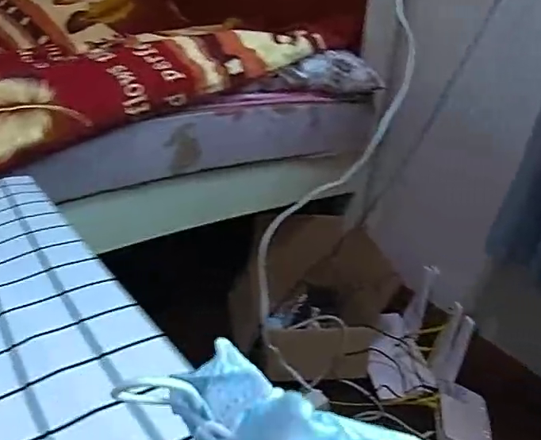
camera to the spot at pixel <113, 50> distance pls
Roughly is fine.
About 0.69m.

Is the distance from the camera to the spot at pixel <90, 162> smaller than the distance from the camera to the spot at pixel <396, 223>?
Yes.

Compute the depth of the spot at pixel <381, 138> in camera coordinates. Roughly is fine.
About 1.05m.

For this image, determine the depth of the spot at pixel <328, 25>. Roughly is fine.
About 0.93m.

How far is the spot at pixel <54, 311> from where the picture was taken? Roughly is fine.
About 0.29m.

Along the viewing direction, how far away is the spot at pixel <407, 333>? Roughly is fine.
About 0.97m.

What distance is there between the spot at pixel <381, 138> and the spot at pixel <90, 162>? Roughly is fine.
About 0.64m.

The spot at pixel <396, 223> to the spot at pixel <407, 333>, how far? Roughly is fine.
About 0.25m.

